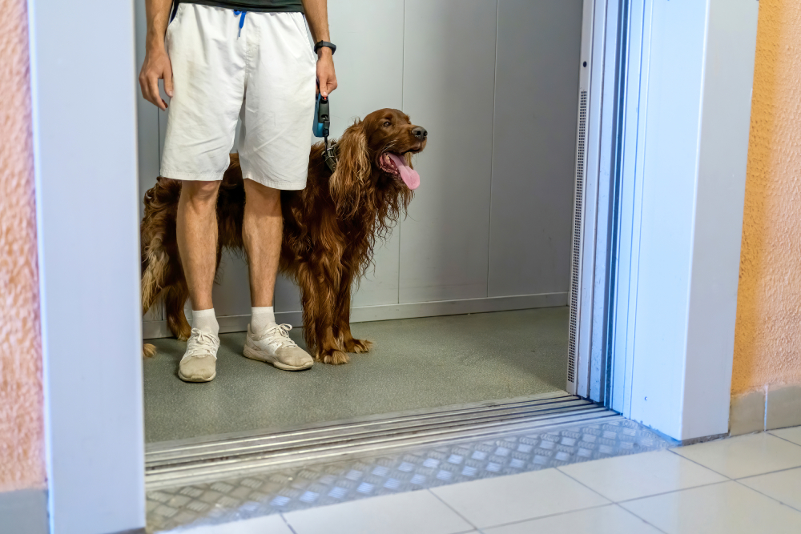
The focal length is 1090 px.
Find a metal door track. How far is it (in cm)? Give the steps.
Pixel: (356, 437)
Edge pixels: (145, 466), (613, 411)
Apparent size = sqrt((613 - 145)^2 + (466 - 411)^2) = 471 px
Real size: about 111.0 cm
Depth = focal length * real size / apparent size = 1090 * 111.0 / 471 = 256.9 cm
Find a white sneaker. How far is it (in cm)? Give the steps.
Pixel: (276, 349)
Edge pixels: (246, 337), (313, 363)
Apparent size = sqrt((313 - 246)^2 + (363 - 337)^2) = 72 px
Real size: about 21.1 cm
Depth = focal length * real size / apparent size = 1090 * 21.1 / 72 = 319.4 cm
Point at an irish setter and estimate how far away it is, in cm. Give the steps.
Pixel: (309, 229)
Edge pixels: (143, 301), (417, 176)
Apparent size = sqrt((417 - 143)^2 + (301 - 176)^2) = 301 px
Real size: about 90.6 cm
Depth = focal length * real size / apparent size = 1090 * 90.6 / 301 = 328.1 cm
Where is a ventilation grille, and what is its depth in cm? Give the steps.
Pixel: (577, 237)
Edge pixels: (572, 381), (584, 90)
Apparent size = sqrt((584 - 572)^2 + (381 - 90)^2) = 291 px
Real size: about 76.4 cm
Depth = focal length * real size / apparent size = 1090 * 76.4 / 291 = 286.2 cm
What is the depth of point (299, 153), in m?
3.068
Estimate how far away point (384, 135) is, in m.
3.213
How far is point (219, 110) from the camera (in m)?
2.947
